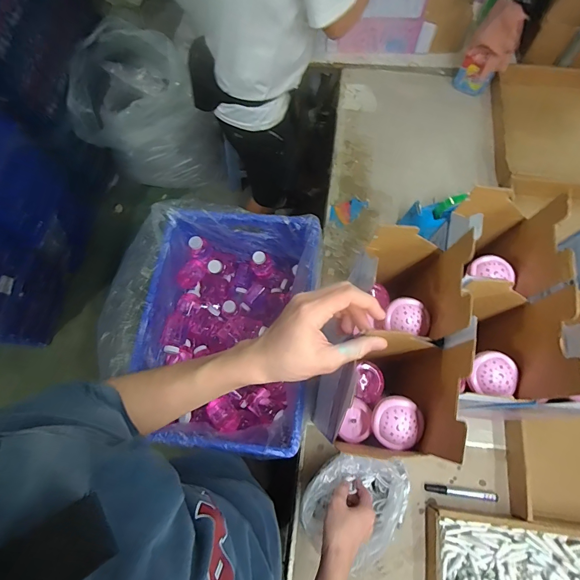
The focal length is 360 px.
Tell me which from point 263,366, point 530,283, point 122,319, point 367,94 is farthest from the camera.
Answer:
point 367,94

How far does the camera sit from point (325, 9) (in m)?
0.742

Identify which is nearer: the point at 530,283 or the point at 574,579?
the point at 530,283

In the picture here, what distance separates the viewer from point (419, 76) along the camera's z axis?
1.073 m

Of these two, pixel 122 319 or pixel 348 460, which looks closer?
pixel 348 460

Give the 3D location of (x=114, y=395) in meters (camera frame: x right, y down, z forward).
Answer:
(-0.186, 0.111, 0.377)

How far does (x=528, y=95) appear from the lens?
3.518 feet

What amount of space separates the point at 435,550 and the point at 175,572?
63.2 centimetres

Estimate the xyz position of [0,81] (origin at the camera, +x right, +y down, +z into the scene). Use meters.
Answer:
(-0.974, -0.701, 1.198)

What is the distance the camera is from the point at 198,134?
1589 millimetres

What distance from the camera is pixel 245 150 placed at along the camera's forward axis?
1.145m

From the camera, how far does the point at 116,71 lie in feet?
4.958

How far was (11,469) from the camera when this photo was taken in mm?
180

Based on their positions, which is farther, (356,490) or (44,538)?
(356,490)

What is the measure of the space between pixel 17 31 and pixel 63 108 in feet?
0.944

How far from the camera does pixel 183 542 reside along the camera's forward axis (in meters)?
0.245

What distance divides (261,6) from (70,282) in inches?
55.60

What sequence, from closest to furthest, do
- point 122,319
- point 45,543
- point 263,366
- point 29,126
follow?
point 45,543 < point 263,366 < point 122,319 < point 29,126

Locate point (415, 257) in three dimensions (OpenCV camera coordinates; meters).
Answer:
(0.157, -0.041, 0.444)

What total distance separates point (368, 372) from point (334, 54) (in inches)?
41.05

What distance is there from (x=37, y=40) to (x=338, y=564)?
1.825 metres

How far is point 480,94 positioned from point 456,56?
16.5cm

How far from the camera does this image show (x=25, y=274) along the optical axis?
4.590 ft
